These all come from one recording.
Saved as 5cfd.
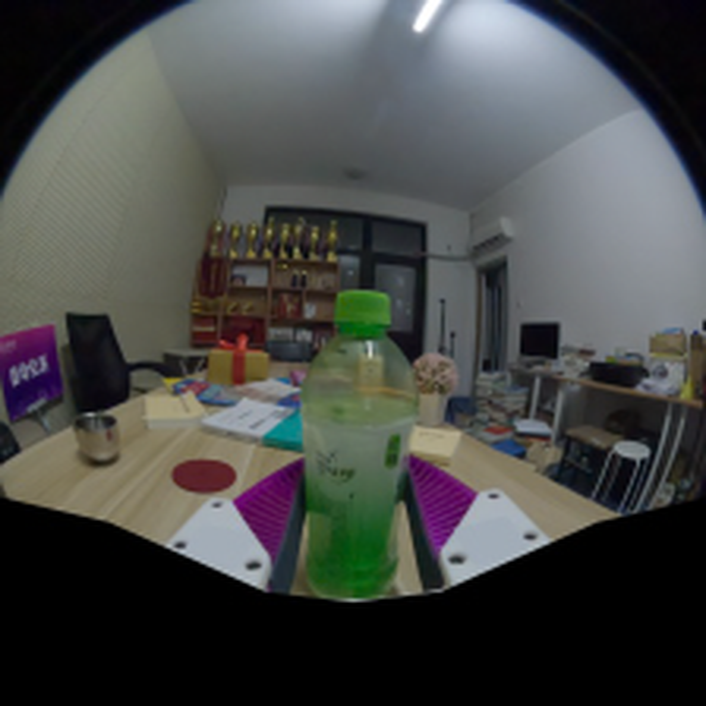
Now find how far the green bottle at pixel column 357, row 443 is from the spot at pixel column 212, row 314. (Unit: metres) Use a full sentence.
Going straight from the spot at pixel column 212, row 314 to the green bottle at pixel column 357, row 443 covers 3.4m.
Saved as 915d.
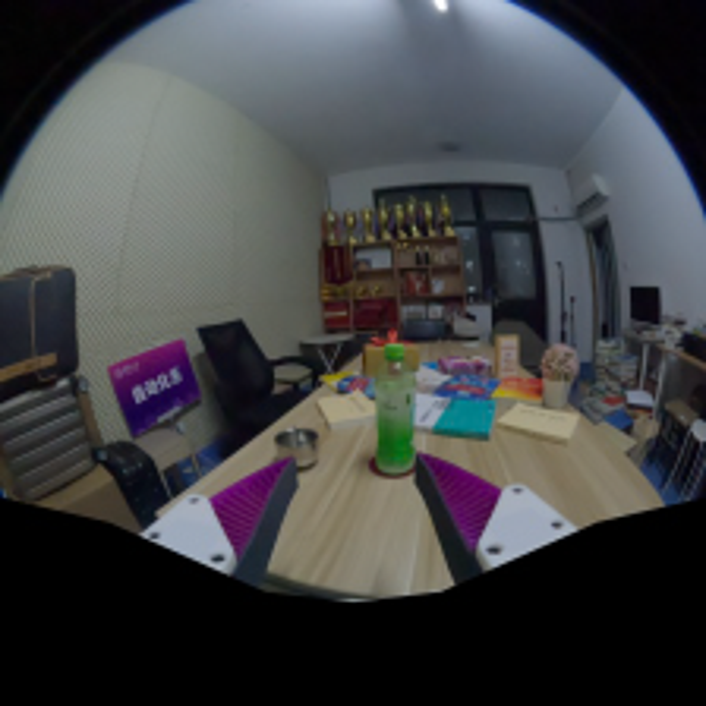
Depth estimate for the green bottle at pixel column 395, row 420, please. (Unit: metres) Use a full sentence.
As far as I can tell, the green bottle at pixel column 395, row 420 is 0.4m from the camera.
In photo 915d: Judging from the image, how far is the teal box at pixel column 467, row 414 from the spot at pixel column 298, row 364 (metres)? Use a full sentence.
The distance of the teal box at pixel column 467, row 414 from the spot at pixel column 298, row 364 is about 1.3m.
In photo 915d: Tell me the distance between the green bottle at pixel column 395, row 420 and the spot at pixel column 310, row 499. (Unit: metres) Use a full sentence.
In the real scene, the green bottle at pixel column 395, row 420 and the spot at pixel column 310, row 499 are separated by 0.2m, point to point.
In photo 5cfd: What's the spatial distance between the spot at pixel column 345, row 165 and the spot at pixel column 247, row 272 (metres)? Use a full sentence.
Measured in 3D, the distance from the spot at pixel column 345, row 165 to the spot at pixel column 247, row 272 is 1.8m.
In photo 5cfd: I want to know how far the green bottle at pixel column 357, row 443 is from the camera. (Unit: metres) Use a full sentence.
The image puts the green bottle at pixel column 357, row 443 at a depth of 0.1m.
